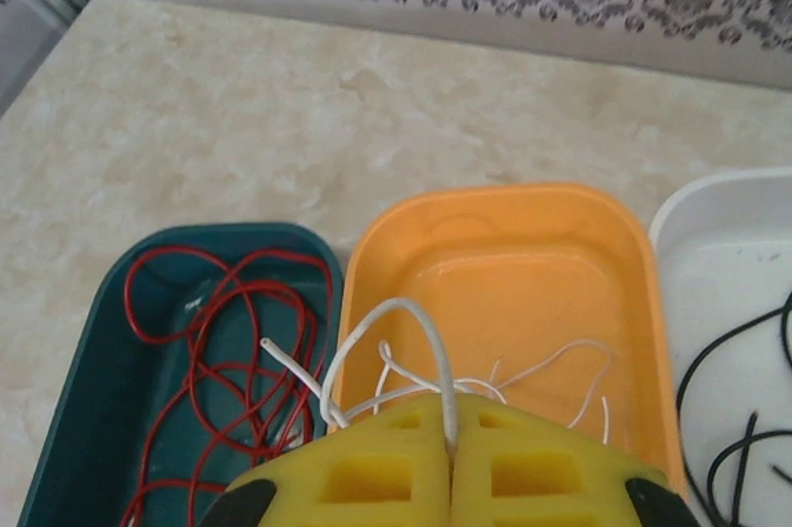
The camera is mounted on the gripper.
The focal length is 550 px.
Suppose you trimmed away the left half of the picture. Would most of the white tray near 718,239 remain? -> yes
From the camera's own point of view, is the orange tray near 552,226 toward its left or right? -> right
